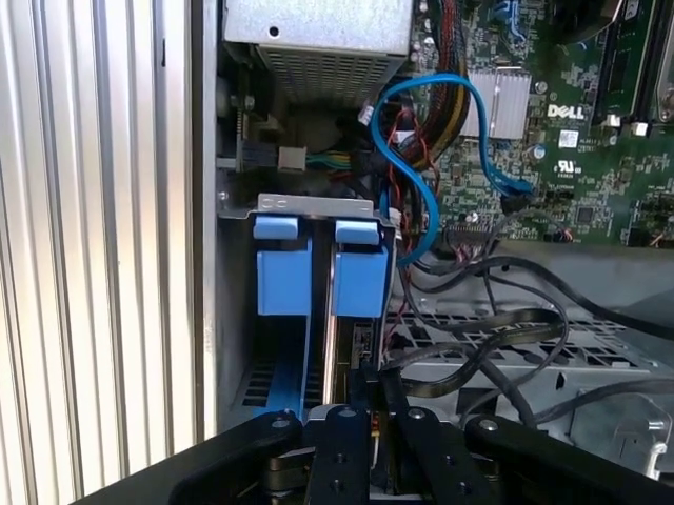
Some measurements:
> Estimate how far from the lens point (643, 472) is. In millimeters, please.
191
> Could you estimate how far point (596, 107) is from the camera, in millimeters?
287
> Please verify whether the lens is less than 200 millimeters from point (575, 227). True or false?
false
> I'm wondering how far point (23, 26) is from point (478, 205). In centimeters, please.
33.5
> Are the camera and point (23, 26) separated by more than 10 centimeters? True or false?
true
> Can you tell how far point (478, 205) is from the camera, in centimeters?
30.0
